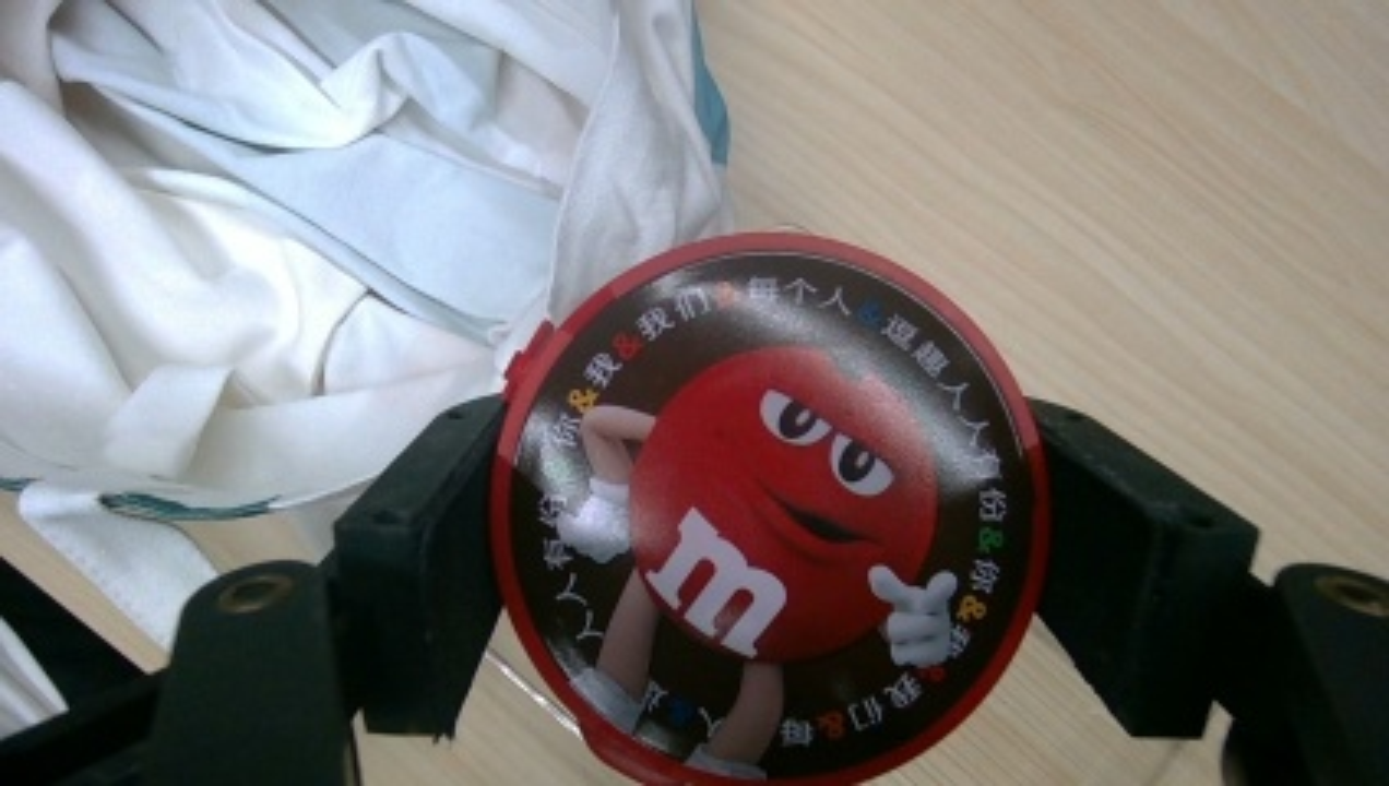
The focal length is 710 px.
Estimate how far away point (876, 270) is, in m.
0.072
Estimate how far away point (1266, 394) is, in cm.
29.8
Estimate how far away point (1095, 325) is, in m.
0.298
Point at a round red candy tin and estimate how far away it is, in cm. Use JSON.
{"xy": [768, 479], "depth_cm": 7.2}
